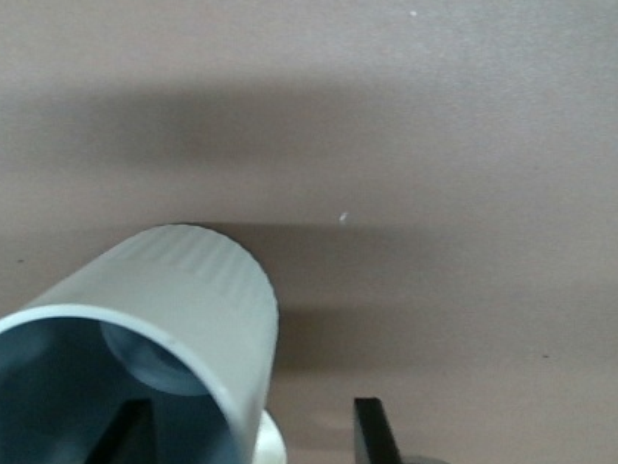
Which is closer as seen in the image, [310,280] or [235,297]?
[235,297]

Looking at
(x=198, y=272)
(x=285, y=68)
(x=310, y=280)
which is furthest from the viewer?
(x=310, y=280)

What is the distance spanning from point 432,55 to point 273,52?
0.188 ft

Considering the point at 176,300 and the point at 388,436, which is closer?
the point at 388,436

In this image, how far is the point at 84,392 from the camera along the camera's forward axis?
20.5cm

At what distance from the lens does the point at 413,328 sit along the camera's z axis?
23.0cm

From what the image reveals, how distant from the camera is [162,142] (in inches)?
8.53

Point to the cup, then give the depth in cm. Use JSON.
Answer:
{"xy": [177, 287], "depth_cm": 16.5}

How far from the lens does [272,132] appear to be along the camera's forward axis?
0.701ft

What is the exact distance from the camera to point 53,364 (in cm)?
19.3

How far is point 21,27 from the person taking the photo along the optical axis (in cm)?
20.9

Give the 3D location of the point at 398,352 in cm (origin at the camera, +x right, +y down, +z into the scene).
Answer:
(3.6, 4.8, 23.3)

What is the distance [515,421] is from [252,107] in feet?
0.542

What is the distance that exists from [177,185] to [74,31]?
6.9 centimetres

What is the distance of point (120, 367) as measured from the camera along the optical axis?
0.230 m

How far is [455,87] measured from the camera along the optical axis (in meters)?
0.206

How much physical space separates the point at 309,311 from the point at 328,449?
6.3 cm

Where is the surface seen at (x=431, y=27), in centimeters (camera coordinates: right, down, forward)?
(4.3, -7.2, 20.1)
